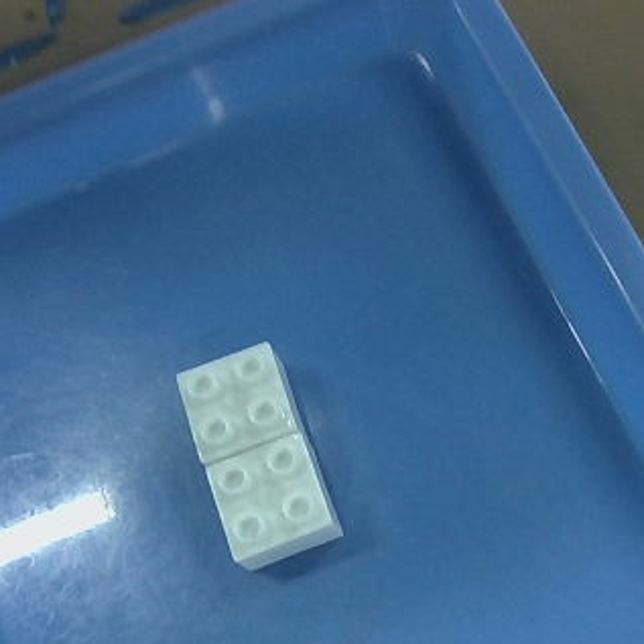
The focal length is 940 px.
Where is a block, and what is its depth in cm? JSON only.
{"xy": [269, 492], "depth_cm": 28.4}
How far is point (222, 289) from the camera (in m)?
0.329
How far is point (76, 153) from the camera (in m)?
0.339
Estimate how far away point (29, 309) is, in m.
0.334
